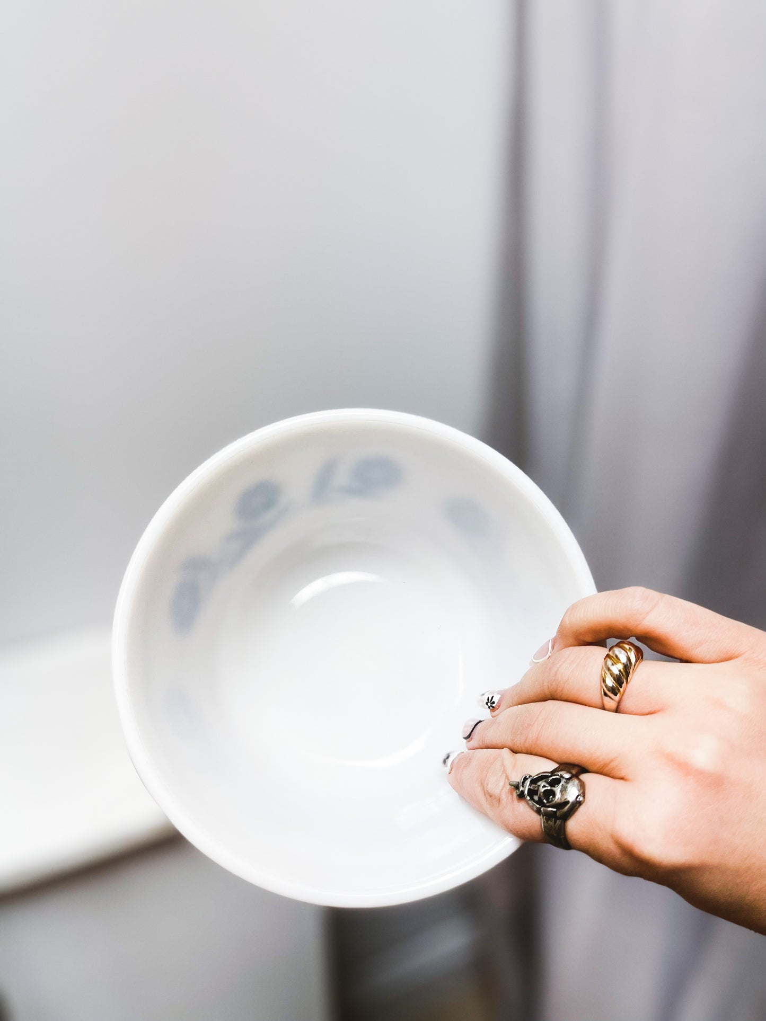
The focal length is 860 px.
[INFO] breadth of the white ceramic bowl: 13.5 centimeters.
[INFO] the ornate silver ring measured width: 2.0 centimeters.
[INFO] the ornate silver ring camera distance: 21.6 centimeters.
